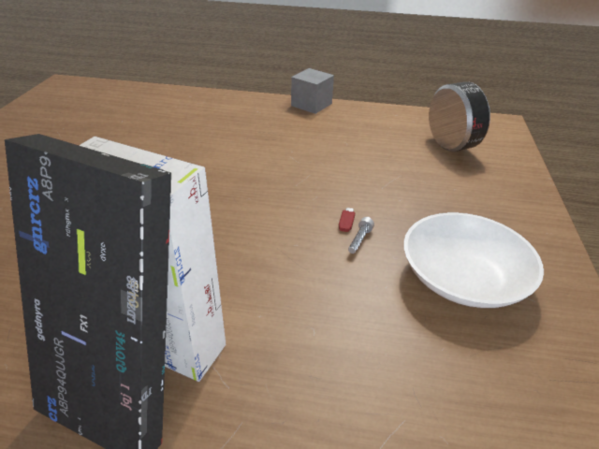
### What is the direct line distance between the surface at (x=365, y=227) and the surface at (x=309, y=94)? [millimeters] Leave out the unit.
296

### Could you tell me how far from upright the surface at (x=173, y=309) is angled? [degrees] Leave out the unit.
0

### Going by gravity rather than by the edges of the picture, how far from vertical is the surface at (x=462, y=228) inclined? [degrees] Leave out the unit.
38

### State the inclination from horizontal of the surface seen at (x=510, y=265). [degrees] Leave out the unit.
38

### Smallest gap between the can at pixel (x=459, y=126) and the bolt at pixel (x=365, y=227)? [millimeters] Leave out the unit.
191

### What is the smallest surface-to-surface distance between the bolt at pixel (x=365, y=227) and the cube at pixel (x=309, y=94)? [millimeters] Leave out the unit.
271

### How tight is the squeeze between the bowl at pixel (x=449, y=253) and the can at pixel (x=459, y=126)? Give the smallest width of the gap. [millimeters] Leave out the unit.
153

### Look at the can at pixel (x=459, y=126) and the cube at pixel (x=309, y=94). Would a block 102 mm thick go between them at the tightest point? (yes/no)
Yes

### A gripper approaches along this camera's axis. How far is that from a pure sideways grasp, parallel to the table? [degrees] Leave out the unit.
38

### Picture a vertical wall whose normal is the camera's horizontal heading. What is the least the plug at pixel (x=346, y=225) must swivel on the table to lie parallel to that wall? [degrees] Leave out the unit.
76

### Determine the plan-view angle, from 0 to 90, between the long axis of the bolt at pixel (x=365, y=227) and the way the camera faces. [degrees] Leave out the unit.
24

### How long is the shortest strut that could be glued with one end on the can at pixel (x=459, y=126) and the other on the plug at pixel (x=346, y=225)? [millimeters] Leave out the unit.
184

